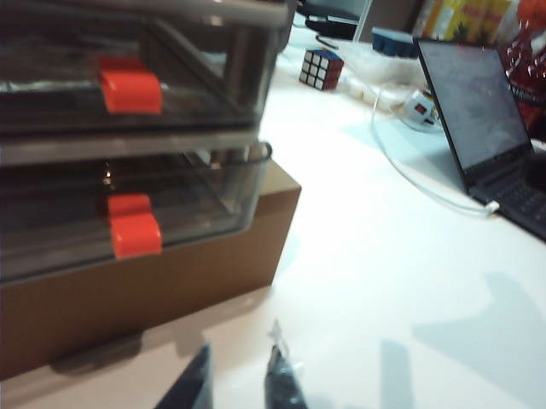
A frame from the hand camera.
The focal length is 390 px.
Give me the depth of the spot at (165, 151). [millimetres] 157 millimetres.
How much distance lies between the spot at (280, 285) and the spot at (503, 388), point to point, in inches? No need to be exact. 7 inches.
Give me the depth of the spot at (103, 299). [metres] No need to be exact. 0.21 metres.
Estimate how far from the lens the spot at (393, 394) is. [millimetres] 249 millimetres.
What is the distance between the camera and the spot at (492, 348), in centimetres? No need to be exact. 30 centimetres.
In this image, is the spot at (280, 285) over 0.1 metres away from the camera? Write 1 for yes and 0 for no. 1
